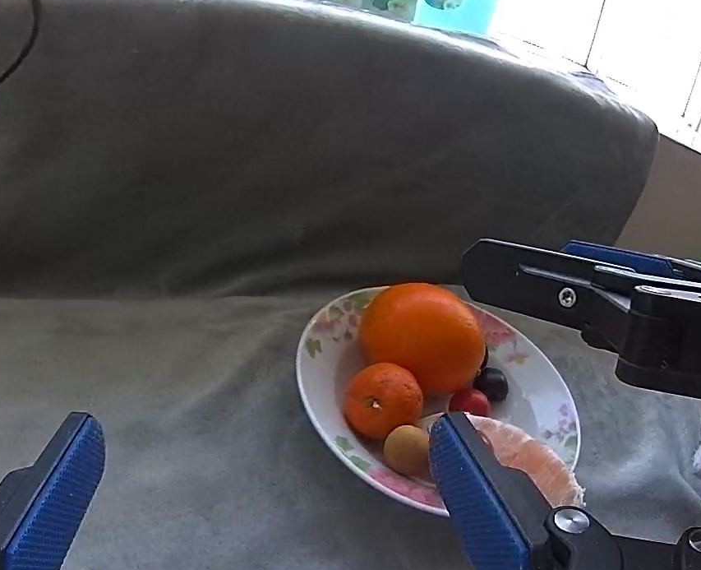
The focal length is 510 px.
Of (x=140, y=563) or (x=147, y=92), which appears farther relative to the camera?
(x=147, y=92)

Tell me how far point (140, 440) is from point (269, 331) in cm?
11.5

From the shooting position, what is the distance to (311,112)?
319mm

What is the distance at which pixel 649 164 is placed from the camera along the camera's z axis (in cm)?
46.1

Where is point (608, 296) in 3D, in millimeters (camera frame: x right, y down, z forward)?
(60, 3, 107)

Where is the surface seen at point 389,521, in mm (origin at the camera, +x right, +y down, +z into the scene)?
(23, 117, 233)

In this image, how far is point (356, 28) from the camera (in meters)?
0.30

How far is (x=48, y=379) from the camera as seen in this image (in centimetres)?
23.6

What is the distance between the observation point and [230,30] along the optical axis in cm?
26.8

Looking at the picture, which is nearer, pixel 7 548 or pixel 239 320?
pixel 7 548

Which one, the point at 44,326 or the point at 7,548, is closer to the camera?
the point at 7,548

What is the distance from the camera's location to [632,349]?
3.55 inches

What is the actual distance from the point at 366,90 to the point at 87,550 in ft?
1.03

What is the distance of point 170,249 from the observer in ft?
1.11

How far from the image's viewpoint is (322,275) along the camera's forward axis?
0.39m

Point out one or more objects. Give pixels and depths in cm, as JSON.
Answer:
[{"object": "floral plate", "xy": [541, 371], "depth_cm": 32.3}]

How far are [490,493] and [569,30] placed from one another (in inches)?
60.11

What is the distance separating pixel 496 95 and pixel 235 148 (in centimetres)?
20.5
